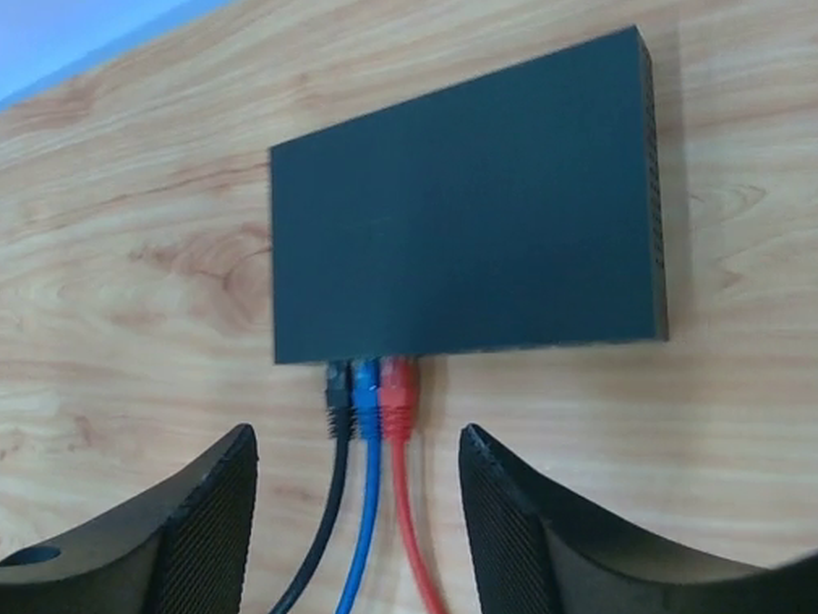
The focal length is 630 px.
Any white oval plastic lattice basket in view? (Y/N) N
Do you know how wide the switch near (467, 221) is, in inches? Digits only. 3.9
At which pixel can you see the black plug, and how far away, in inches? (334, 391), 10.6 inches
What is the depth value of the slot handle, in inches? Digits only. not in view
